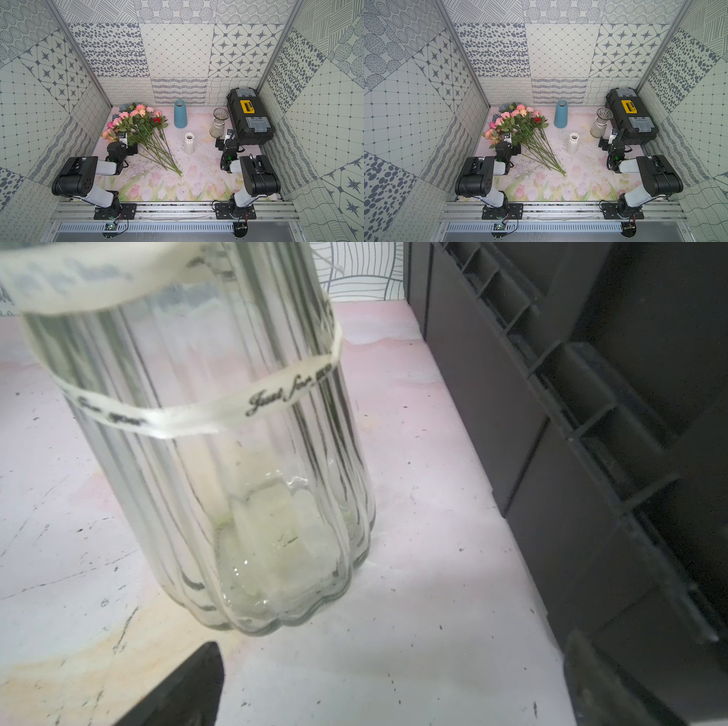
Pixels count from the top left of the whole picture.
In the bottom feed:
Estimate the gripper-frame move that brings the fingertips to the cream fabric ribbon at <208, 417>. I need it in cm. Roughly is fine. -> 4 cm left, then 6 cm up, then 2 cm forward
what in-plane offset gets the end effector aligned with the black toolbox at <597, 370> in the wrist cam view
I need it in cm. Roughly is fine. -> 6 cm right, then 6 cm up
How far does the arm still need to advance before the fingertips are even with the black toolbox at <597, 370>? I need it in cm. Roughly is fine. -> Around 5 cm
